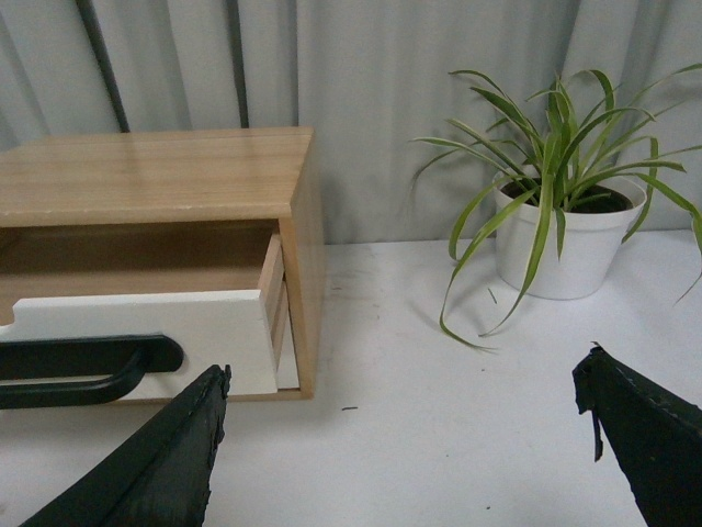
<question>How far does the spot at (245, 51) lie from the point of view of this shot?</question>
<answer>Estimated at 52.8 cm.</answer>
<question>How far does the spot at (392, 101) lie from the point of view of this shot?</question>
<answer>Estimated at 58.1 cm.</answer>
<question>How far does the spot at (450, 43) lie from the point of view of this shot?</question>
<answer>Estimated at 54.2 cm.</answer>
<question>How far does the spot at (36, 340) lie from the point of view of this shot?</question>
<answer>Estimated at 25.1 cm.</answer>
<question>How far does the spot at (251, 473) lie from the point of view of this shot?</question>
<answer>Estimated at 36.4 cm.</answer>
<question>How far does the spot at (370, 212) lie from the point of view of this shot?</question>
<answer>Estimated at 67.8 cm.</answer>
